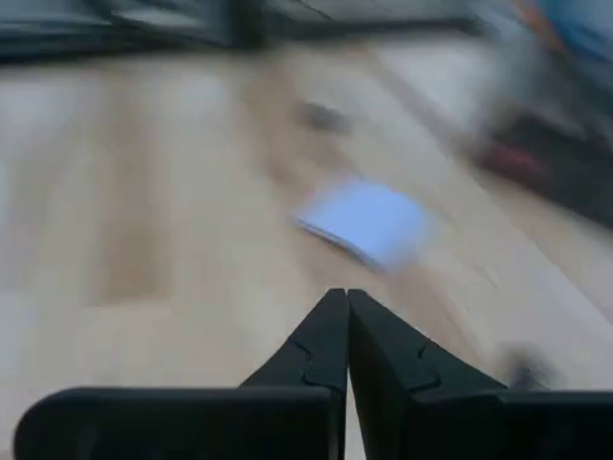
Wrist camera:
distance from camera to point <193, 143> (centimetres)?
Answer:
Depth: 38.5 centimetres.
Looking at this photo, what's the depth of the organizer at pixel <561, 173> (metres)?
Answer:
The depth is 0.349 metres.
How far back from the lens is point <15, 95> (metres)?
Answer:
Roughly 0.438 metres.
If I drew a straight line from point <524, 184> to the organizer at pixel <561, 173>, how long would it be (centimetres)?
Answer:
Around 3.2 centimetres, point to point.
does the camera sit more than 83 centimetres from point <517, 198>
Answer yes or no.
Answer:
no
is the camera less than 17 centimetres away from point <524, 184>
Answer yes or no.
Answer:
no
